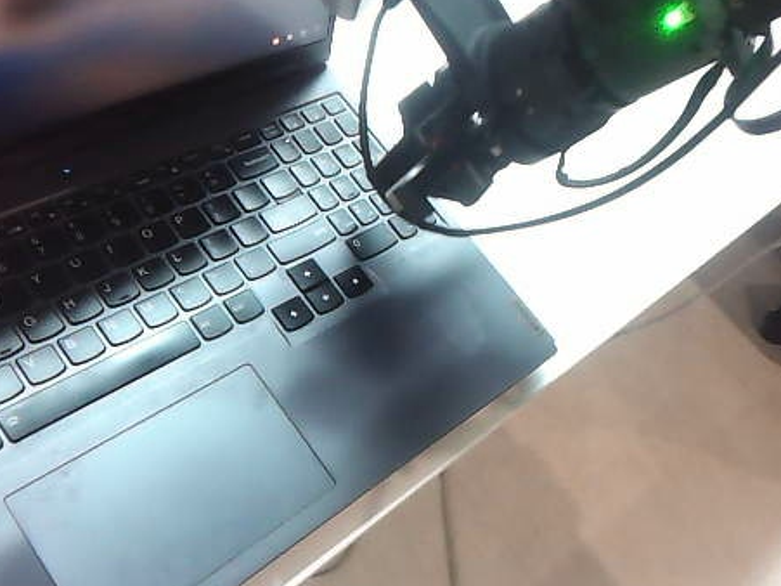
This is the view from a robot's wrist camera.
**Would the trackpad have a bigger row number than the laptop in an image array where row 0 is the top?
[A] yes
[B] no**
[A] yes

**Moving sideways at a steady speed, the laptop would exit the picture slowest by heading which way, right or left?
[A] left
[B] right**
[B] right

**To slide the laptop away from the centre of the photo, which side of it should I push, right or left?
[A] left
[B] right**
[B] right

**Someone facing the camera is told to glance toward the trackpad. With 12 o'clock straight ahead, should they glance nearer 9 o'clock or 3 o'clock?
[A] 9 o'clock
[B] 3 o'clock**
[B] 3 o'clock

